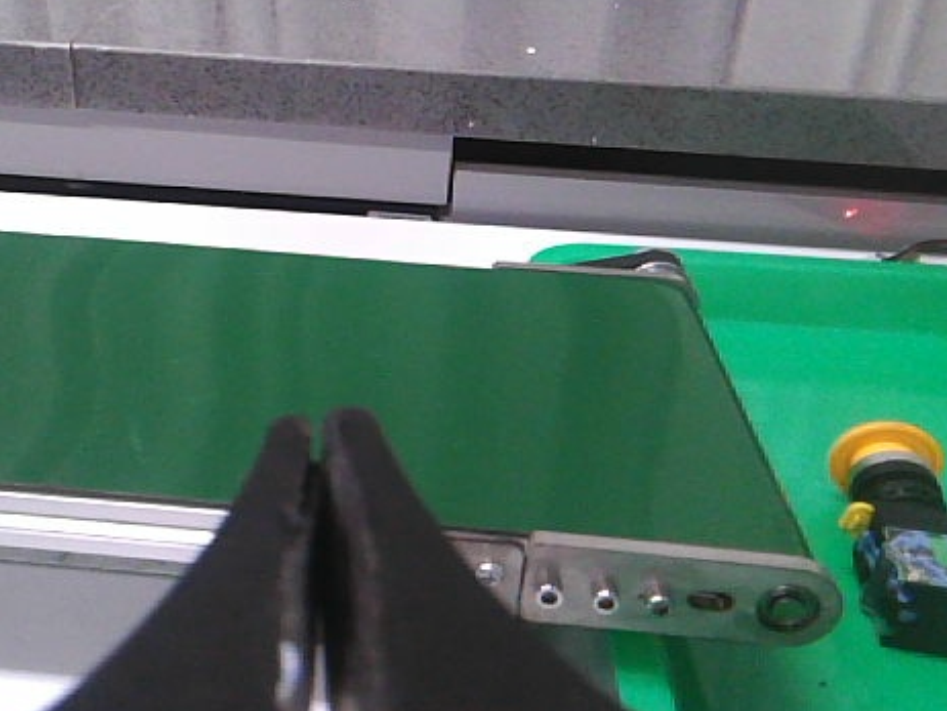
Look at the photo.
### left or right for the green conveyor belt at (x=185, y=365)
Left, that's it.

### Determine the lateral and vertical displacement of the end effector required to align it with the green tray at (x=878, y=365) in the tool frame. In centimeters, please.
Move 23.8 centimeters to the right and 14.1 centimeters down.

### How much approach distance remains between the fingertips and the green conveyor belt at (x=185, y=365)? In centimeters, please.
Looks like 18.5 centimeters.

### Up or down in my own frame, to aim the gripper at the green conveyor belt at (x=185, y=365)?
Move down.

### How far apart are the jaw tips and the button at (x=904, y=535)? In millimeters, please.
Looks like 269 millimeters.

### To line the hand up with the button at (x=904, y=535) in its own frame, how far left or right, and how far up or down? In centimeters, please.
The in-plane displacement from the gripper axis to the button at (x=904, y=535) amounts to 17.7 centimeters to the right and 13.0 centimeters down.

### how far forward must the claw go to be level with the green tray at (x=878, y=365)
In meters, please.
0.283 meters ahead.

